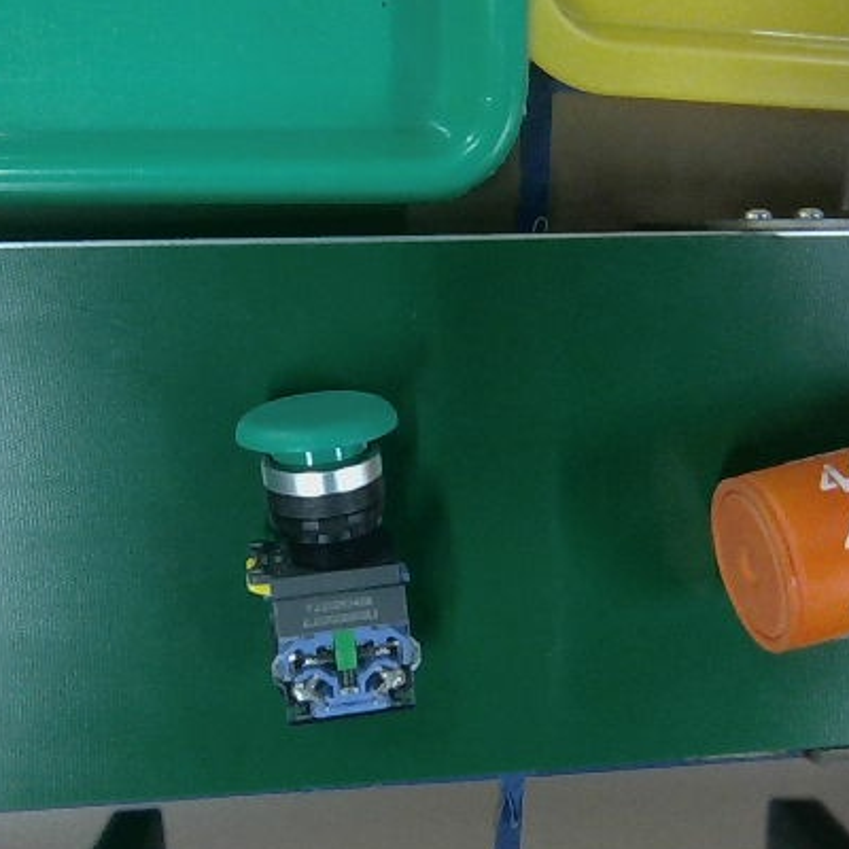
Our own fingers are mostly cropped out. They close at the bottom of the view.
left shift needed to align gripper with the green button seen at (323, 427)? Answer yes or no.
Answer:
yes
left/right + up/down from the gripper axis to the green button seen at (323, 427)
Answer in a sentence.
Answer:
To line the gripper up with the green button seen at (323, 427) in its own frame, it should move 3 cm left and 6 cm up.
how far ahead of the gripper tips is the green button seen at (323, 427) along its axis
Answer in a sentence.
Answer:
The forward distance from the fingertips along the approach axis to the green button seen at (323, 427) is 8 cm.
